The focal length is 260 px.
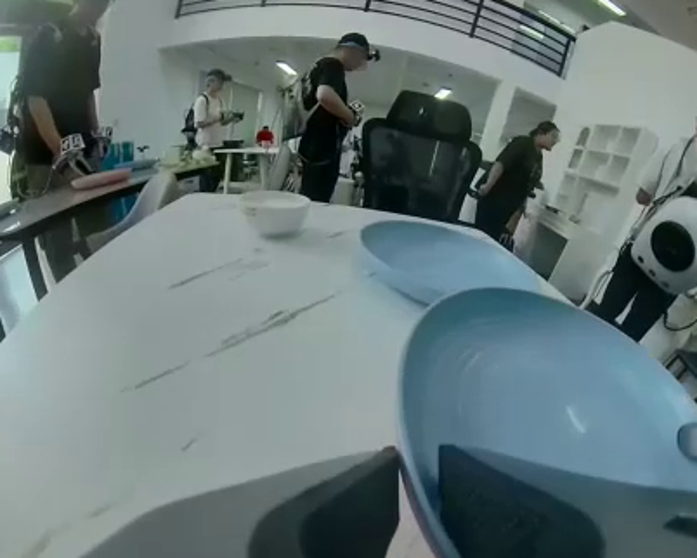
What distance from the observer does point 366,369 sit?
17.7 cm

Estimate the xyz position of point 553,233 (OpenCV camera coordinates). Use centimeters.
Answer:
(223.7, -60.1, 235.6)

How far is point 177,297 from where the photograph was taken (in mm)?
230

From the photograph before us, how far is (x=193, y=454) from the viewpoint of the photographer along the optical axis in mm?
113

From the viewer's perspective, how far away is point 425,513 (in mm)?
62

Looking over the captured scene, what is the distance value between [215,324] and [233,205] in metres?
0.360

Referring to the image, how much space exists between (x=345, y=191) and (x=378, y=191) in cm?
285.1

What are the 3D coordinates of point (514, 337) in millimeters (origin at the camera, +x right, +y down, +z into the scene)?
(99, 34, 134)

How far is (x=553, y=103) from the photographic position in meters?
2.829

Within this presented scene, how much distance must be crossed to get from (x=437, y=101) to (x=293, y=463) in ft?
4.050

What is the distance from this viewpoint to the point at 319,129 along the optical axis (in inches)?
59.62

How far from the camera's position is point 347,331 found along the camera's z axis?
21.3 centimetres

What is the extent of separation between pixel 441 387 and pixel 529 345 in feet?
0.226

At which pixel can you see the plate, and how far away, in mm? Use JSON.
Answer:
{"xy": [569, 394], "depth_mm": 111}

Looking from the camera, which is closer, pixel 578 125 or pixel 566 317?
pixel 566 317

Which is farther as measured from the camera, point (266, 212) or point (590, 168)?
point (590, 168)

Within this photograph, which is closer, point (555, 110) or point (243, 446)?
point (243, 446)

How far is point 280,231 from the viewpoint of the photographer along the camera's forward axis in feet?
1.182
